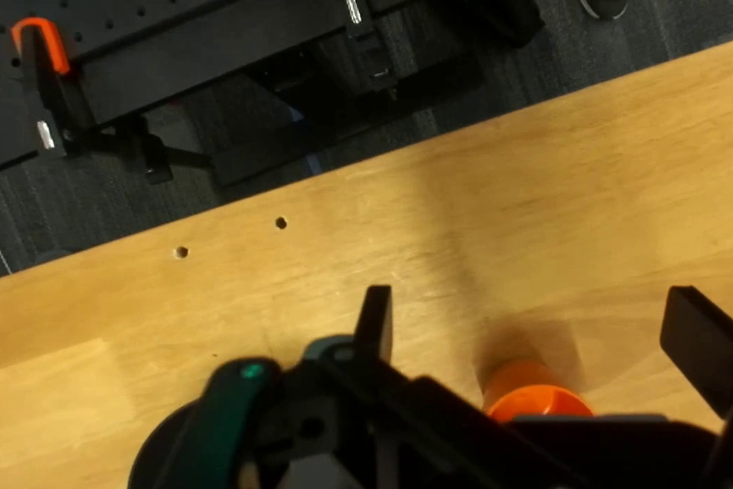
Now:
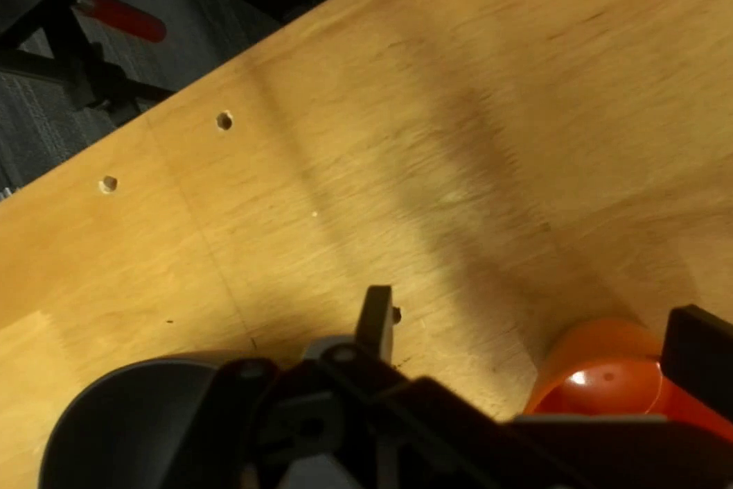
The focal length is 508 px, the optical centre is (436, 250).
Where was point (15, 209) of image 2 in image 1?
[93, 260]
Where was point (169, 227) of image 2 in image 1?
[225, 288]
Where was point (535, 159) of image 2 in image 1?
[485, 278]
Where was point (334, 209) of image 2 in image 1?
[352, 292]
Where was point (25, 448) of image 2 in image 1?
[65, 443]
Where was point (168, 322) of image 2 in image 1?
[213, 355]
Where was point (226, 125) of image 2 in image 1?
[282, 226]
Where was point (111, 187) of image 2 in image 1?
[182, 255]
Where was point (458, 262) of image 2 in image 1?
[429, 334]
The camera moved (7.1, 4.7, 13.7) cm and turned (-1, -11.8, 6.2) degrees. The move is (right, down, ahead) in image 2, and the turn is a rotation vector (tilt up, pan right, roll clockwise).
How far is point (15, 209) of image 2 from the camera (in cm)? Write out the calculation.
Match in image 1: (93, 260)
Lens distortion: small
With the camera's turn undone = (93, 260) rotated by (1, 11.8, -6.2) degrees = (231, 278)
Disparity in x = 231 - 15 = 216 px
Pixels from centre = 231 - 436 = -205 px
Depth = (focal length * move right - pixels from centre * move ahead) / disparity = (508 * 7.1 - (-205) * 13.7) / 216 = (3606.8 - (-2808.5)) / 216 = 6415.3 / 216 = 29.7 cm
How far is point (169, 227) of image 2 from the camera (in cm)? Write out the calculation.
Match in image 1: (225, 288)
Lens distortion: small
With the camera's turn undone = (225, 288) rotated by (1, 11.8, -6.2) degrees = (344, 293)
Disparity in x = 344 - 169 = 175 px
Pixels from centre = 344 - 436 = -92 px
Depth = (focal length * move right - pixels from centre * move ahead) / disparity = (508 * 7.1 - (-92) * 13.7) / 175 = (3606.8 - (-1260.4)) / 175 = 4867.2 / 175 = 27.8 cm
